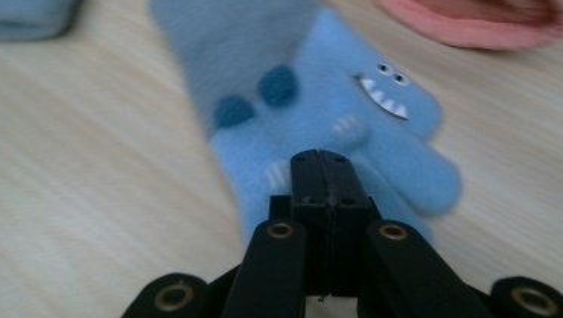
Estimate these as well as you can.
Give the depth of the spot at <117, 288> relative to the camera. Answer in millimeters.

Approximately 111 mm.

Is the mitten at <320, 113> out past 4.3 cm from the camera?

Yes

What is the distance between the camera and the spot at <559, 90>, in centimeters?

12.3 cm, roughly.

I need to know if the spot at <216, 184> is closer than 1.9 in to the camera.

No

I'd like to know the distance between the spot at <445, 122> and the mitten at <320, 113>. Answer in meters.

Somewhere around 0.051 m.

